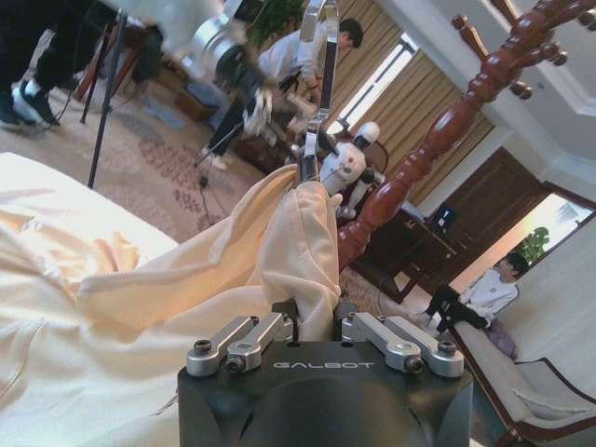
1. Would the cloth at (487, 297) make it through a 0.16m-wide passage? Return JSON.
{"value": false}
2. Give me the depth of the cloth at (487, 297). In metres, please. A rough figure will do. Return JSON.
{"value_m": 3.5}
